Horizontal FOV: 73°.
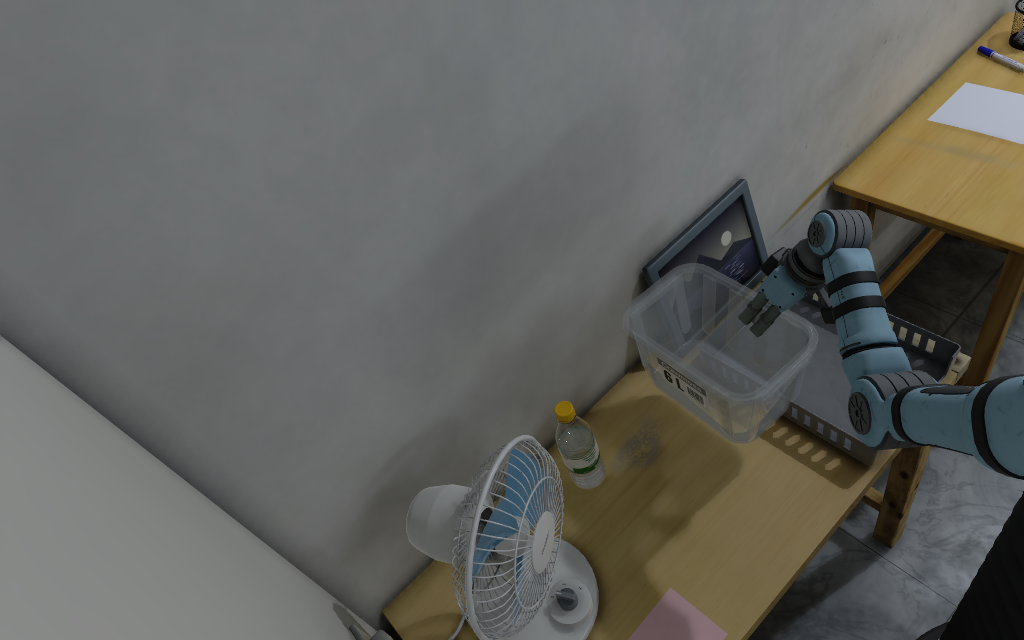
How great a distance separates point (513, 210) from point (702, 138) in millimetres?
425

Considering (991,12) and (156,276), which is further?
(991,12)

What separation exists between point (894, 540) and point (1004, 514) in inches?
11.32

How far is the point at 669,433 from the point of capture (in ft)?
4.126

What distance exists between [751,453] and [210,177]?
3.122 feet

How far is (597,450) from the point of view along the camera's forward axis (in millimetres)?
1172

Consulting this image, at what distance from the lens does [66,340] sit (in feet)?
2.148

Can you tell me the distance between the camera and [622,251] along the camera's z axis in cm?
118.1

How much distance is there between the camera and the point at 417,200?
0.850 m

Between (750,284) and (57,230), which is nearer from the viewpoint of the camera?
(57,230)

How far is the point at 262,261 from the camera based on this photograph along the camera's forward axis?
751mm

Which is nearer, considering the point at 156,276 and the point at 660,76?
the point at 156,276

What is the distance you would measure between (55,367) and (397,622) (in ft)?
2.389

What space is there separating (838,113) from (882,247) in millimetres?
720

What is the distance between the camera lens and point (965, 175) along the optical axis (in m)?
1.488

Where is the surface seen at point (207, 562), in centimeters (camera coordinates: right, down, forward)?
(-28.4, 22.6, 64.1)

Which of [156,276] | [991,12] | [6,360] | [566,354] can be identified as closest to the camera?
[6,360]

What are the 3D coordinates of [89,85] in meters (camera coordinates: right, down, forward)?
(-0.354, -0.196, 0.576)

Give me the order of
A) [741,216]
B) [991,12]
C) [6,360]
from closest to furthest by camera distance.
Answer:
[6,360] < [741,216] < [991,12]

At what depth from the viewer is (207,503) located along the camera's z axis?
822mm

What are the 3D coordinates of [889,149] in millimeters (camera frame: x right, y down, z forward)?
(878, -397, 1602)

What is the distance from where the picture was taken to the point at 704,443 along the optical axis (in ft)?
4.021

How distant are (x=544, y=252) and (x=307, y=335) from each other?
38.7cm
